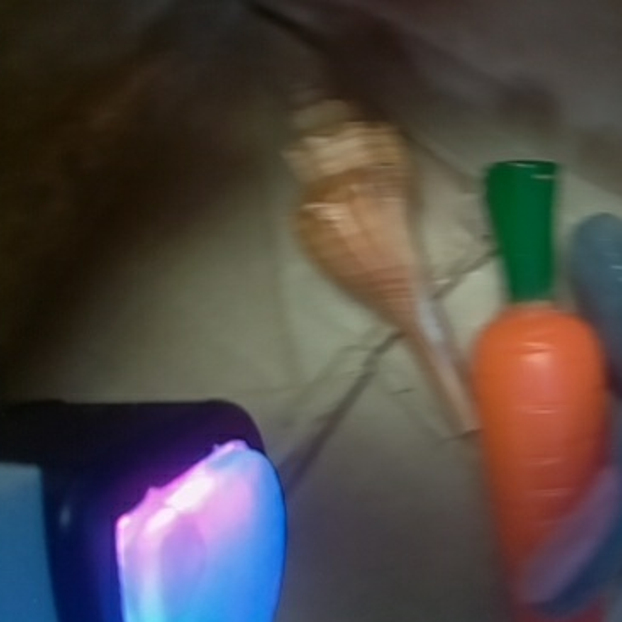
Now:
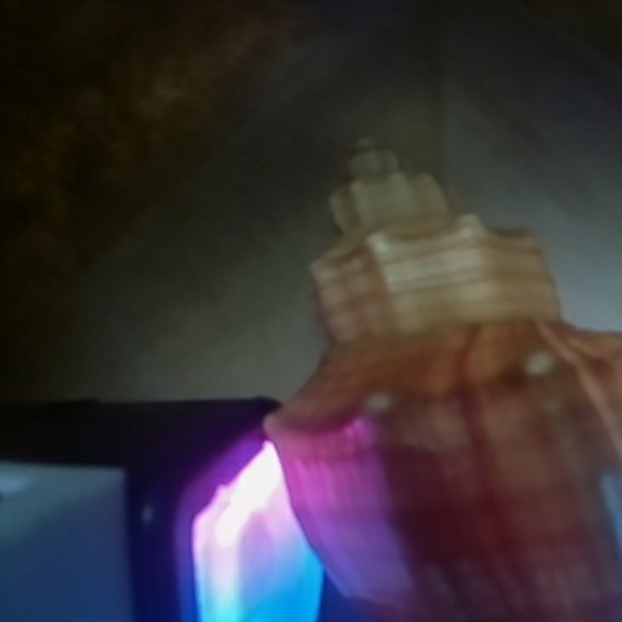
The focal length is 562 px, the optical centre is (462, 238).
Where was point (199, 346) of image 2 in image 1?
[151, 242]
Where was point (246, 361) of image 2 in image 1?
[177, 246]
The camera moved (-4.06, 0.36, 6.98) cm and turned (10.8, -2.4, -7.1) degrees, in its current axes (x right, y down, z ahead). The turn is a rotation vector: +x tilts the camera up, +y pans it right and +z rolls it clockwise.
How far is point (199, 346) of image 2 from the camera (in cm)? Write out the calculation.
Match in image 1: (151, 242)
Lens distortion: too large to triangulate
Estimated depth ~ 7.6 cm
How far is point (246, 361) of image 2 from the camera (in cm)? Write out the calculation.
Match in image 1: (177, 246)
Lens distortion: too large to triangulate
Estimated depth ~ 7.5 cm
